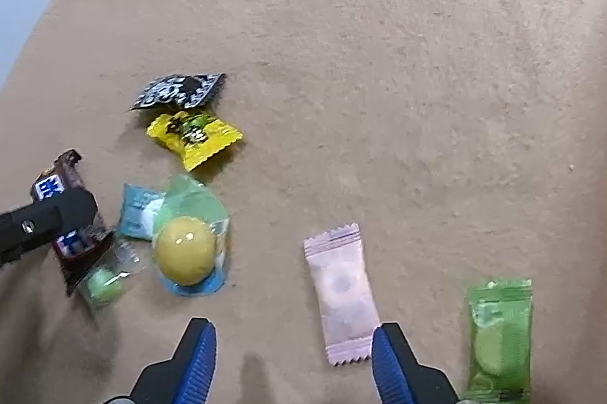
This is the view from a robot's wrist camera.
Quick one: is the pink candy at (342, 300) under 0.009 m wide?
nope
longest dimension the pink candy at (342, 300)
Around 0.050 m long.
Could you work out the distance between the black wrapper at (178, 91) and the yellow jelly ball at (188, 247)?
About 0.079 m, straight-line.
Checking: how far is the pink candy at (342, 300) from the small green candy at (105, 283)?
It comes to 0.112 m.
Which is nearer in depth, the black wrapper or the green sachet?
The green sachet, I think.
